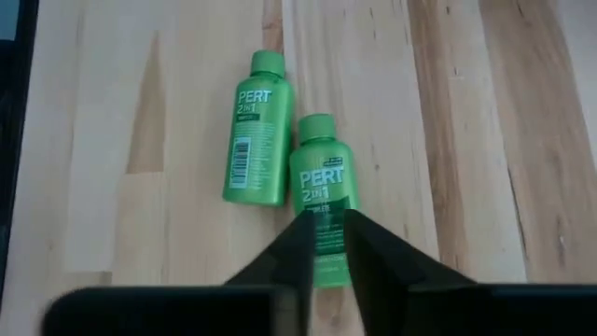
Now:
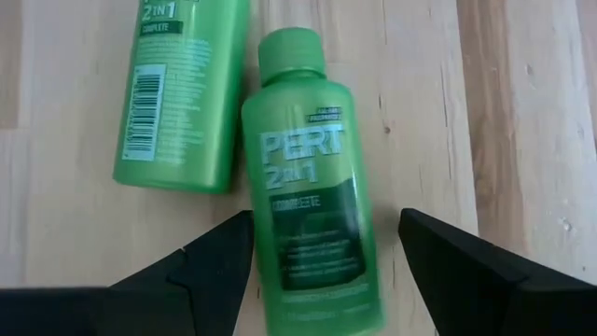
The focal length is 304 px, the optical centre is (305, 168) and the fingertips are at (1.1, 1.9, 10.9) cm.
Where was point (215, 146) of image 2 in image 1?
[277, 180]
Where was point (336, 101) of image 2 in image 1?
[340, 153]
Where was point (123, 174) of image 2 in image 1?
[229, 196]
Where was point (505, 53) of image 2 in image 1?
[449, 116]
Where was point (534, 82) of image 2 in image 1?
[468, 133]
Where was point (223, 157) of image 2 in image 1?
[281, 185]
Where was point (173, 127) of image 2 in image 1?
[255, 170]
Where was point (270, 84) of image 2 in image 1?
[305, 144]
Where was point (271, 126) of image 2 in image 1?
[305, 168]
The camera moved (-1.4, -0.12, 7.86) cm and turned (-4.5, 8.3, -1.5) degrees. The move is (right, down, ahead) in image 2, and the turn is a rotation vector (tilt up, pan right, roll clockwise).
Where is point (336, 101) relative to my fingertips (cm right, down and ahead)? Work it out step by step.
In image 1: (340, 153)
Lens distortion: small
Without the rotation = (340, 153) rotated by (4.5, -8.3, 1.5) degrees = (297, 129)
Shift in x = 297 − 336 = -39 px
Pixels from centre = 297 − 305 = -8 px
Depth = (focal length × move right − pixels from centre × move ahead) ÷ shift = (304 × (-1.4) − (-8) × 7.86) ÷ (-39) = (-425.6 − (-62.88)) ÷ (-39) = -362.72 ÷ (-39) = 9.3 cm
Right of the camera = (x − centre x) × depth ÷ focal length = (336 − 305) × 9.3 ÷ 304 = 0.9 cm
Down from the camera = (y − centre y) × depth ÷ focal length = (101 − 168) × 9.3 ÷ 304 = -2.0 cm
From the fingertips = (right, down, depth) − fingertips = (0.9, -2.0, 9.3) − (1.1, 1.9, 10.9) = (-0.2, -3.9, -1.6) cm
Is that point where the fingertips would close? no
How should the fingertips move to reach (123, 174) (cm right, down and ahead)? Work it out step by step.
In image 1: (229, 196)
Lens distortion: small
Without the rotation = (229, 196) rotated by (4.5, -8.3, 1.5) degrees = (180, 170)
Shift in x = 180 − 123 = 57 px
Pixels from centre = 180 − 305 = -125 px
Depth = (focal length × move right − pixels from centre × move ahead) ÷ shift = (304 × (-1.4) − (-125) × 7.86) ÷ 57 = (-425.6 − (-982.5)) ÷ 57 = 556.9 ÷ 57 = 9.8 cm
Right of the camera = (x − centre x) × depth ÷ focal length = (123 − 305) × 9.8 ÷ 304 = -5.9 cm
Down from the camera = (y − centre y) × depth ÷ focal length = (174 − 168) × 9.8 ÷ 304 = 0.2 cm
From the fingertips = (right, down, depth) − fingertips = (-5.9, 0.2, 9.8) − (1.1, 1.9, 10.9) = (-7.0, -1.7, -1.1) cm
Is that point where the fingertips would close? no
